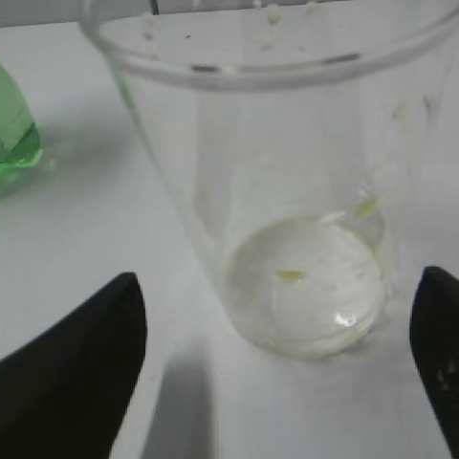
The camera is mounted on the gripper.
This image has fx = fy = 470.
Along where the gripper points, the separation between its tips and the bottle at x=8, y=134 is 8.7cm.
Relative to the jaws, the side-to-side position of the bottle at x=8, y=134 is 10.6cm left.
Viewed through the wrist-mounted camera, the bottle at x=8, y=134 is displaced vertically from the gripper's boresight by 2.4cm up.
